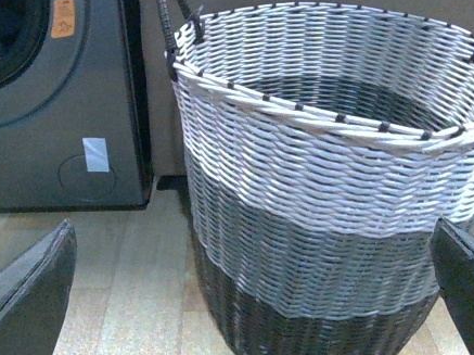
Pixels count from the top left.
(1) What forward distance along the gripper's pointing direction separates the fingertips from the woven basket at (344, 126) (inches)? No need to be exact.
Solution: 9 inches
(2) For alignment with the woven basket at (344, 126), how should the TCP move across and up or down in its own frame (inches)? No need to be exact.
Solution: 4 inches to the right and 4 inches down
